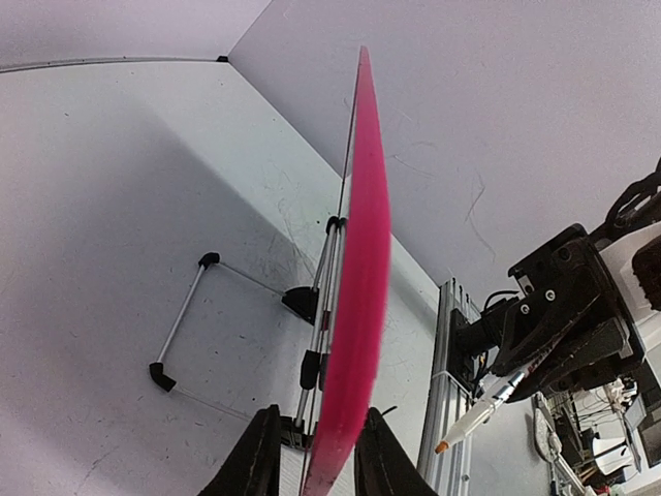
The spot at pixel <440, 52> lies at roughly 0.60 m from the camera.
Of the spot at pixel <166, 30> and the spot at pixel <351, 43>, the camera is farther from the spot at pixel <351, 43>.
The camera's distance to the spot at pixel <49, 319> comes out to 0.20 m.
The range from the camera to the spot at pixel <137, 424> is 0.21 m.
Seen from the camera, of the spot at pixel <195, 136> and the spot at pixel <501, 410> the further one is the spot at pixel <501, 410>.
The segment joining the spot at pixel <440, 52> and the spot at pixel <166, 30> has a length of 0.52 m.
